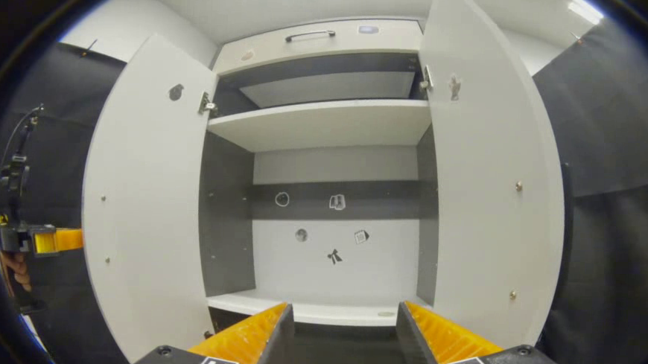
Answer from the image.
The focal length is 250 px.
- spatial distance pixel (513, 269) to the back panel located at (334, 254): 15 inches
- pixel of the white shoe cabinet: (326, 126)
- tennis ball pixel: Not in view
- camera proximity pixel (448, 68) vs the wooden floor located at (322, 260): Not in the image
